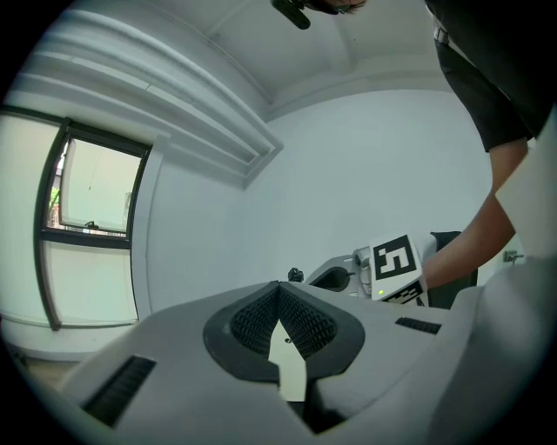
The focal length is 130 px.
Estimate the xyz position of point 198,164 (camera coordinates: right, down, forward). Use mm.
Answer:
(-788, -545, 1124)

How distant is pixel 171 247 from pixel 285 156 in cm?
142.0

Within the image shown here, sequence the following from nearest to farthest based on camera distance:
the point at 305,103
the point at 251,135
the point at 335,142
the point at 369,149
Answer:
the point at 369,149 → the point at 335,142 → the point at 251,135 → the point at 305,103

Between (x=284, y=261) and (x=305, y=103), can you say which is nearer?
(x=284, y=261)

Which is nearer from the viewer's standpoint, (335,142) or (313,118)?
(335,142)

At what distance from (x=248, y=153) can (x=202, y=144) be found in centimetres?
58.7

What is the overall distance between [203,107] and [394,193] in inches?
64.46

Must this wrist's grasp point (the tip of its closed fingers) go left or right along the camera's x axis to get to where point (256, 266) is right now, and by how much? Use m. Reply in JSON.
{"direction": "left", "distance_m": 0.253}

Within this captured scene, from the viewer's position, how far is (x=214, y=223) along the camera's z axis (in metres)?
1.295

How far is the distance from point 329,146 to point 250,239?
49.65 inches

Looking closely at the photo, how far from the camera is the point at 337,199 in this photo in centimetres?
100.5

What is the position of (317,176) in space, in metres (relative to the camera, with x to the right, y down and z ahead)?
(0.343, -0.386, 1.123)

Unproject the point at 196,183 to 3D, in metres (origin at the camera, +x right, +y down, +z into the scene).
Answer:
(-0.791, -0.346, 1.118)

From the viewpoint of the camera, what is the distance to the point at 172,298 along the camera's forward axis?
0.882 m

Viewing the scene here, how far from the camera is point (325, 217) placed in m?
1.043

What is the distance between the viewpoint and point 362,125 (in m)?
0.928

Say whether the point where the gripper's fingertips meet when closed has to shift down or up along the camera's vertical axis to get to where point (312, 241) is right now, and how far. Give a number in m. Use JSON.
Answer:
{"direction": "down", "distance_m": 0.126}

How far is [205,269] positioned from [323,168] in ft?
4.932

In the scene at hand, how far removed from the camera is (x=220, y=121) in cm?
97.6

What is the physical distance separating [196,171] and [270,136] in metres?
0.813

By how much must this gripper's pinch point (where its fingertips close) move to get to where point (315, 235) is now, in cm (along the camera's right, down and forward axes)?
(29.7, 8.2, 95.9)

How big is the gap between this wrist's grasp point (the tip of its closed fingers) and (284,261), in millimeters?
1135

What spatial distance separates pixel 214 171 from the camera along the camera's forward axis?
50.33 inches

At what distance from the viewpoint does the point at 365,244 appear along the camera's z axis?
851 millimetres

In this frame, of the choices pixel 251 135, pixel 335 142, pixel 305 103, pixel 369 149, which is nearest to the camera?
pixel 369 149

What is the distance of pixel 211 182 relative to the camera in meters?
1.260

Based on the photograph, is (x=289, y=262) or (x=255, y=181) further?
(x=255, y=181)
